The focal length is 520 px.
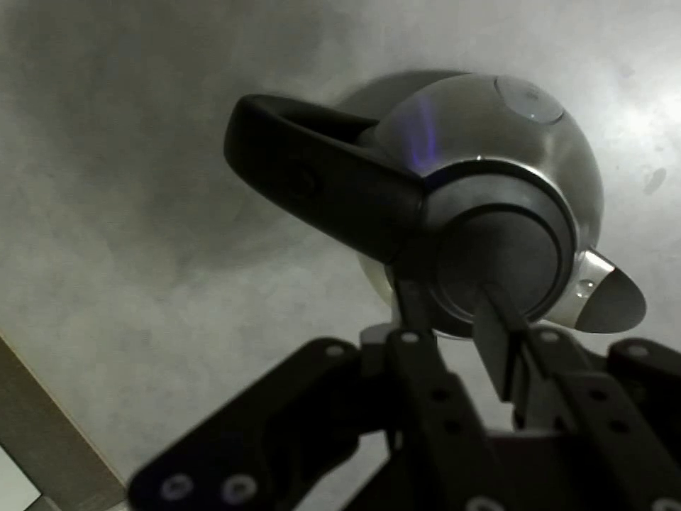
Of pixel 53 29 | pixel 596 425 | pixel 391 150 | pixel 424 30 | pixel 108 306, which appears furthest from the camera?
pixel 108 306

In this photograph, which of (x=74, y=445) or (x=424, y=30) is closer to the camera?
(x=424, y=30)

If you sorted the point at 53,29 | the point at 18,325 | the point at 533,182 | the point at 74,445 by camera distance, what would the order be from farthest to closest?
1. the point at 74,445
2. the point at 18,325
3. the point at 53,29
4. the point at 533,182

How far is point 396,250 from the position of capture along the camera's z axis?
23.1cm

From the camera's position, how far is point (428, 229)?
22.3 centimetres

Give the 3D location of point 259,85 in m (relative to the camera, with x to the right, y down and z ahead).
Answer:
(-0.069, -0.146, 0.450)

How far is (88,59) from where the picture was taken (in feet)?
1.597

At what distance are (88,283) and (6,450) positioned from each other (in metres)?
1.971

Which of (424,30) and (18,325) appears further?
(18,325)

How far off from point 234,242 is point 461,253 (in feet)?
1.063

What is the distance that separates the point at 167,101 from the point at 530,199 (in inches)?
14.58

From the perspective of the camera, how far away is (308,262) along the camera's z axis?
493 mm

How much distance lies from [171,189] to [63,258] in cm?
16.1

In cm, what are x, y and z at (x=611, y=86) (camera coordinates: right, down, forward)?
(20.4, -12.8, 38.7)

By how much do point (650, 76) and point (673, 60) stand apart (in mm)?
17

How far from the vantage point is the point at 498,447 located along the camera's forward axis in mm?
90

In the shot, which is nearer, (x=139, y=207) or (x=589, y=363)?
(x=589, y=363)

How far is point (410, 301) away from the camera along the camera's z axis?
15.2 cm

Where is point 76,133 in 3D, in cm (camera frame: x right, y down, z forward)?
(-25.4, -11.8, 51.3)

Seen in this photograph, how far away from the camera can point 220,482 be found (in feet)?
0.275

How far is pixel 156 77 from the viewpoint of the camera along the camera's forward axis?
1.553 feet

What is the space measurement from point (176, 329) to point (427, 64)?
363mm

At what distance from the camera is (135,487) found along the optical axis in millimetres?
81
